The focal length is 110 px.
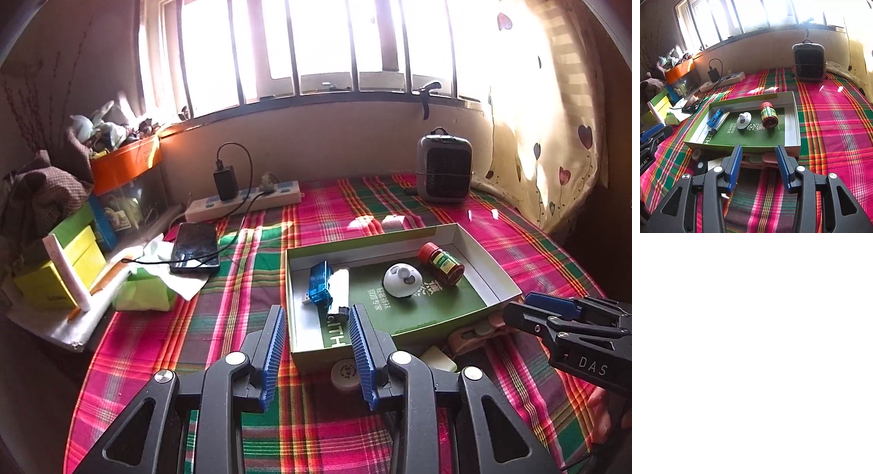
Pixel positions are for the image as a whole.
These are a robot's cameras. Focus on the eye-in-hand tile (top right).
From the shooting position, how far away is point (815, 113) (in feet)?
0.740

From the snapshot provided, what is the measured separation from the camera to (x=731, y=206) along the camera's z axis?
0.404 ft

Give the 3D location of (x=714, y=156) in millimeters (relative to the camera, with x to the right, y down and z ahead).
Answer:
(-81, 75, 189)

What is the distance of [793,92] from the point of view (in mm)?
313

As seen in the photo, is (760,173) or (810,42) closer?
(760,173)

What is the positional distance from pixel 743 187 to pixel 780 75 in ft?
1.407

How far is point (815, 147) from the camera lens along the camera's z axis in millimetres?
166

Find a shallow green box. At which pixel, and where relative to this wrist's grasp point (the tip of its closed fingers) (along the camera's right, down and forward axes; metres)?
[792,114], offset (0.077, -0.045, 0.111)

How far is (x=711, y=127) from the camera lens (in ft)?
0.920

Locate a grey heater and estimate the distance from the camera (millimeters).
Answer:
(809, 60), 296 millimeters

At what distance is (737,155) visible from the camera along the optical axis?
0.099 metres

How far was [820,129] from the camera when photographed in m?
0.188

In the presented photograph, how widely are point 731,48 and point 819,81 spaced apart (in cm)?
47.2

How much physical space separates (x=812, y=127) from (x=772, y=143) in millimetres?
89

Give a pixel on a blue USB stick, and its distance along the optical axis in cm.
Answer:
(715, 118), 27.6 cm

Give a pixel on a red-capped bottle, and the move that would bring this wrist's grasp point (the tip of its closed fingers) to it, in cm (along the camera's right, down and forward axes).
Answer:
(769,115), offset (2.1, -4.3, 8.1)

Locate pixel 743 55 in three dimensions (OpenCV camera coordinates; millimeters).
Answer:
(-71, -329, 527)

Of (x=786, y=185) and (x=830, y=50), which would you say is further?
(x=830, y=50)

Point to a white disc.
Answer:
(697, 154)

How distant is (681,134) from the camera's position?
303 mm

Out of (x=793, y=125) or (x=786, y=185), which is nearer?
(x=786, y=185)

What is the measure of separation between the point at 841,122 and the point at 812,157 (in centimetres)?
11.1
